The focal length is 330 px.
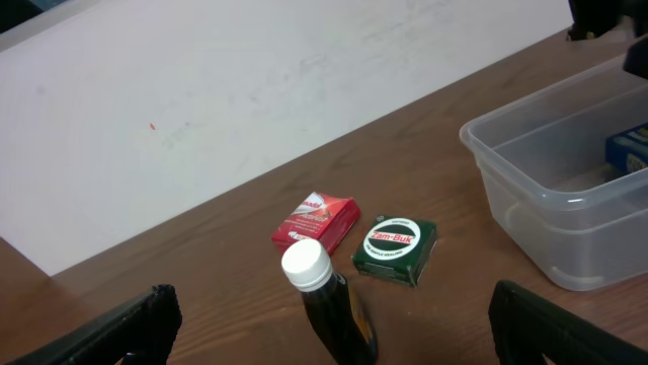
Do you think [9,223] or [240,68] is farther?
[9,223]

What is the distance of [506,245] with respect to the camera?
29.4 centimetres

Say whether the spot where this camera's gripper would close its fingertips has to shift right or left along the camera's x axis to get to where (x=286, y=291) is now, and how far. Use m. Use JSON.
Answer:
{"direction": "left", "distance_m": 0.043}

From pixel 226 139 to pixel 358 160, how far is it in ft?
0.836

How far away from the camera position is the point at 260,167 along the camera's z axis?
0.646 m

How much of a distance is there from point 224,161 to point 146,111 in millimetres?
158

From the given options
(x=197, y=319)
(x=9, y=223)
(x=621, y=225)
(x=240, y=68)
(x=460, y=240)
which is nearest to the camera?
(x=621, y=225)

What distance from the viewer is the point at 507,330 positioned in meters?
0.086

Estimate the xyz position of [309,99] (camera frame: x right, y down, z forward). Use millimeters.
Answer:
(-31, -152, 603)

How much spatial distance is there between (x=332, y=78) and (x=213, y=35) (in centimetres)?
21.1

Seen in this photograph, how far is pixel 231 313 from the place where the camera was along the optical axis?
0.367 meters

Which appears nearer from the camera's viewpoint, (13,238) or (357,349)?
(357,349)

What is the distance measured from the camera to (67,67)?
1.725 ft

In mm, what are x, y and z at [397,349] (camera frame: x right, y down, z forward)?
(56, 131, 258)

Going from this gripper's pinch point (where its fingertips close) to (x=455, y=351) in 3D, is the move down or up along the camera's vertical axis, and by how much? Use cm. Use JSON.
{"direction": "down", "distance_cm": 8.9}

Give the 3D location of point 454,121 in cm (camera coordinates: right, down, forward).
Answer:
(19.9, -9.6, 50.9)

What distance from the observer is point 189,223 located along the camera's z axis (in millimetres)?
606

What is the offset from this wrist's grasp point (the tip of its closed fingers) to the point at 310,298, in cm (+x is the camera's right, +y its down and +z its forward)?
(-1.0, 4.3, 12.3)

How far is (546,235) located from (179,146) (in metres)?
0.577

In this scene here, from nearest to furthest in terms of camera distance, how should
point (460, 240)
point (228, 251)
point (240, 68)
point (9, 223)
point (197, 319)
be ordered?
point (460, 240) < point (197, 319) < point (228, 251) < point (240, 68) < point (9, 223)

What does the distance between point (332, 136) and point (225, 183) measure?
23.0 centimetres

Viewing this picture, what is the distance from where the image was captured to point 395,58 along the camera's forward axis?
593 mm

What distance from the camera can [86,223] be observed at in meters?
0.644

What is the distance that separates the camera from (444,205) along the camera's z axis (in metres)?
0.369

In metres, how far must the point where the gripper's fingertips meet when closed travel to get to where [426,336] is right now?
0.200

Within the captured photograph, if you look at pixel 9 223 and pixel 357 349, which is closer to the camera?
pixel 357 349

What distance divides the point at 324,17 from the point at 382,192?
31.7 centimetres
